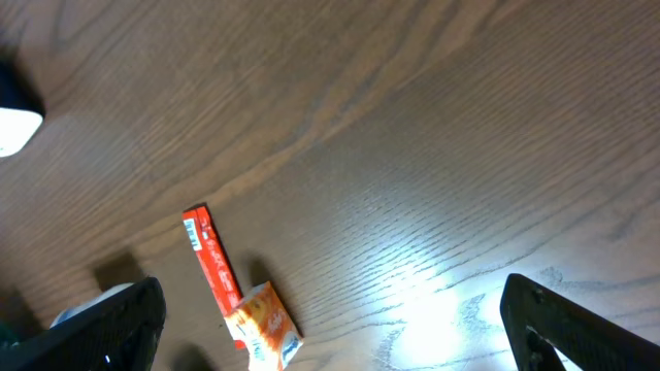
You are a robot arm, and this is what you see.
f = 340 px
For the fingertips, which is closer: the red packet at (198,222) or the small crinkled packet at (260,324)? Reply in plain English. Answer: The answer is the small crinkled packet.
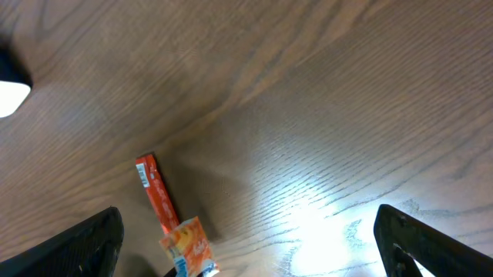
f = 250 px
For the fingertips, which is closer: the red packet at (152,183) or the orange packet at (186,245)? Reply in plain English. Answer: The answer is the orange packet.
